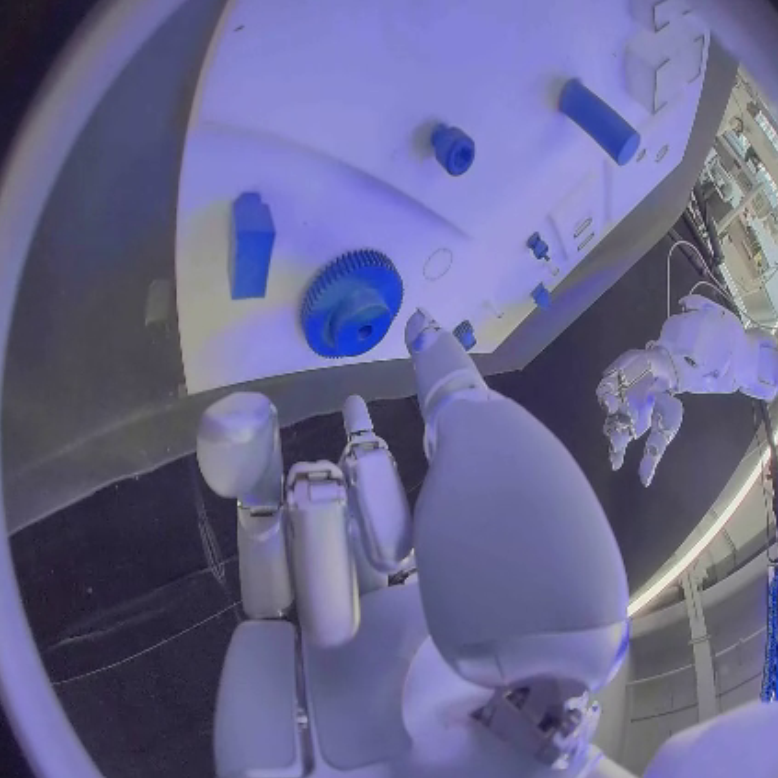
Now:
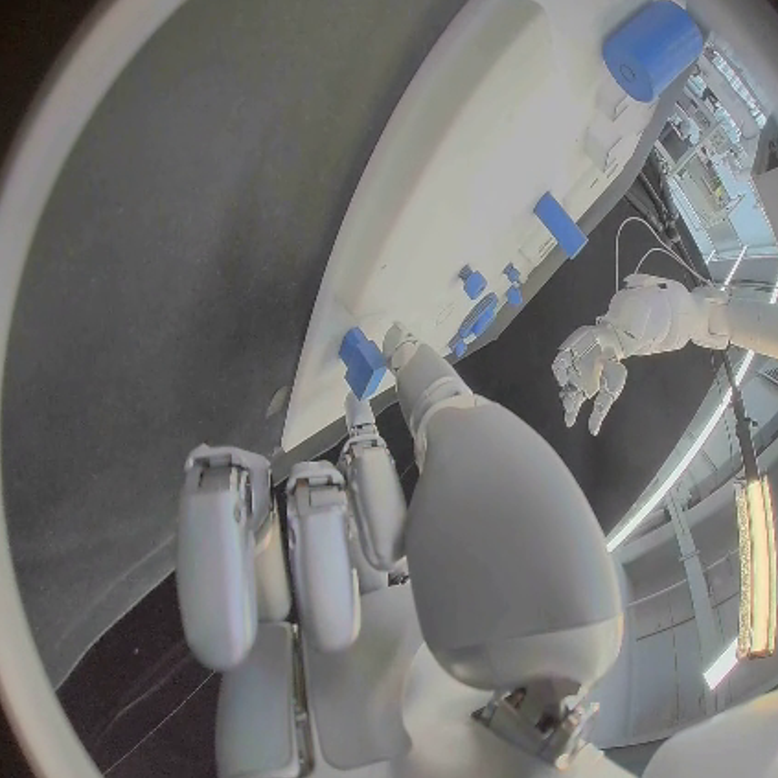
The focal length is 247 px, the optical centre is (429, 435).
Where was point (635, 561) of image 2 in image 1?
[641, 638]
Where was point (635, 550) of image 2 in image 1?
[643, 627]
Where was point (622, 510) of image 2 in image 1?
[636, 584]
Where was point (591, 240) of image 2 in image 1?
[633, 278]
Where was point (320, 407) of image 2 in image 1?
[249, 330]
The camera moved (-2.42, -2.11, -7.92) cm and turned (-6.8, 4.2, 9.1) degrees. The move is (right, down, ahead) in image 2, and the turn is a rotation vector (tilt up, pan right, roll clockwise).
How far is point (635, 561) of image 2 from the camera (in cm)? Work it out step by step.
Match in image 1: (641, 638)
Lens distortion: too large to triangulate
Estimated depth ~ 217.4 cm
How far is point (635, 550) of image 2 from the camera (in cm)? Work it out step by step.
Match in image 1: (643, 627)
Lens distortion: too large to triangulate
Estimated depth ~ 225.7 cm
